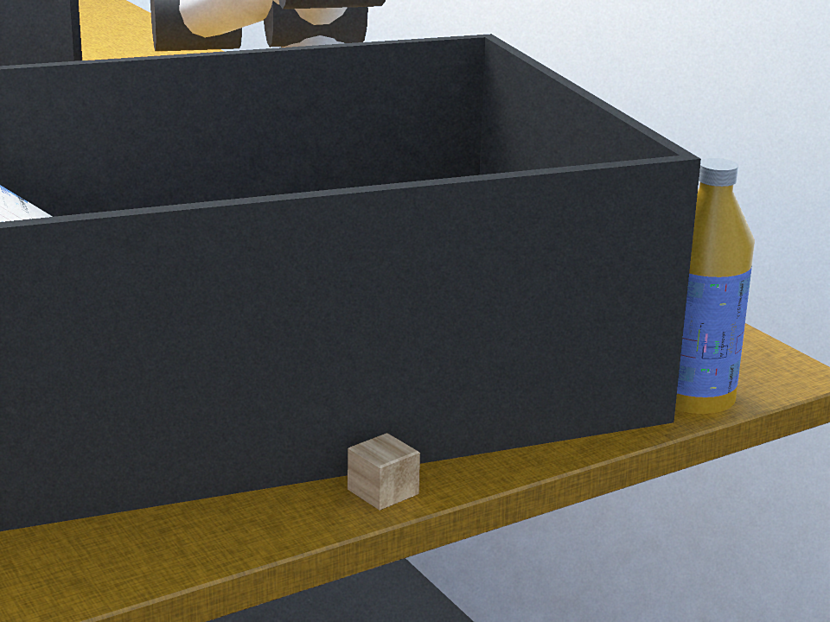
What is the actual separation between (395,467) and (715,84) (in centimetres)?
78.9

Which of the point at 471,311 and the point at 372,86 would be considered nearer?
the point at 471,311

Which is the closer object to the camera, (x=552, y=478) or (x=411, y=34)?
(x=552, y=478)

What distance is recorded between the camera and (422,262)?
1.07 meters

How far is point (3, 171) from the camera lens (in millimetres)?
1339

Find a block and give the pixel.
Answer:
(383,471)

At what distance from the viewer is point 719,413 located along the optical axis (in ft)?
4.02

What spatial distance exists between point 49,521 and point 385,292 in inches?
11.08

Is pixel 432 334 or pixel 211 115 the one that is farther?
pixel 211 115

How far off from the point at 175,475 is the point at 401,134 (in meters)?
0.51

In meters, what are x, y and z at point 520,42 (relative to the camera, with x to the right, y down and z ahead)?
(0.137, -0.350, 1.983)

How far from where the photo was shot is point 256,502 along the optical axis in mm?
1083

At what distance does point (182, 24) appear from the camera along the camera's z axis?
1.85 m

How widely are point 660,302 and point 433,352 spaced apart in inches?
7.27

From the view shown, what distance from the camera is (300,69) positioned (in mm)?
1397

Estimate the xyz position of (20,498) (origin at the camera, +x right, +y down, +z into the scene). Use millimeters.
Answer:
(-269, 128, 1036)

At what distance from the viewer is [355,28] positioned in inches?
66.46

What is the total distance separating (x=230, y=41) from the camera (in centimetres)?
188.4
